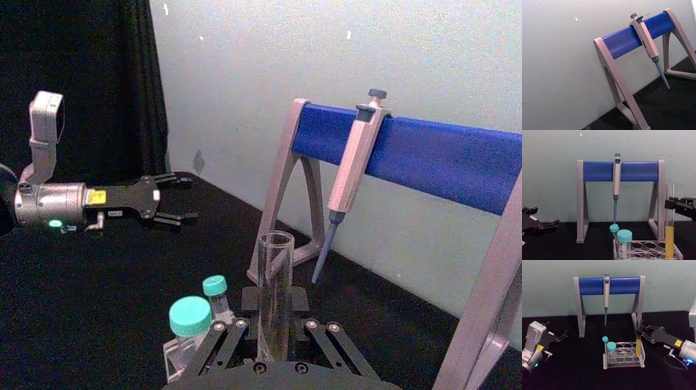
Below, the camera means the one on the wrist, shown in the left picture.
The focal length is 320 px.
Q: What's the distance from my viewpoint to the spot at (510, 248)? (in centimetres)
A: 25.8 centimetres
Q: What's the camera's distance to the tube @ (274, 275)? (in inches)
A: 5.6 inches
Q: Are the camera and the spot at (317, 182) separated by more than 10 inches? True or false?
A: true
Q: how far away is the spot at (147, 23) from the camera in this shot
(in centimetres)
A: 95.1 centimetres
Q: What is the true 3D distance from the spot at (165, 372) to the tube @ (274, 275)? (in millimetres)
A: 292 millimetres
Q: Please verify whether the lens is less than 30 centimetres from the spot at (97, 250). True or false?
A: false
